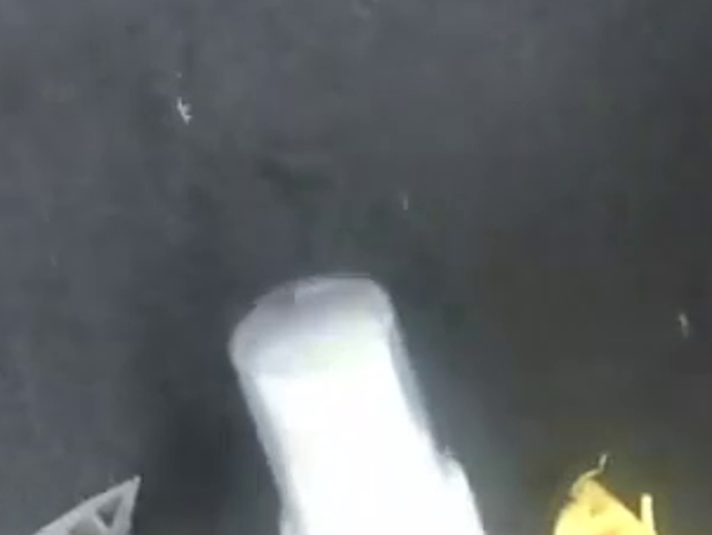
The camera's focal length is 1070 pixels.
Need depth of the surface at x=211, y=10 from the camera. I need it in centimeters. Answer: 10.5 centimeters or so.
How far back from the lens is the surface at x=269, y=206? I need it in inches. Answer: Its depth is about 4.5 inches.
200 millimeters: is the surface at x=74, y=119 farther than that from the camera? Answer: No
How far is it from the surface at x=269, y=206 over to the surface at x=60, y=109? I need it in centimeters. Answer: It comes to 2.4 centimeters.
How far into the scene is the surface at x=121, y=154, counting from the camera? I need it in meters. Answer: I'd estimate 0.111 meters.
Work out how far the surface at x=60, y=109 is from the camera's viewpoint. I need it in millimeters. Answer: Depth: 108 millimeters.
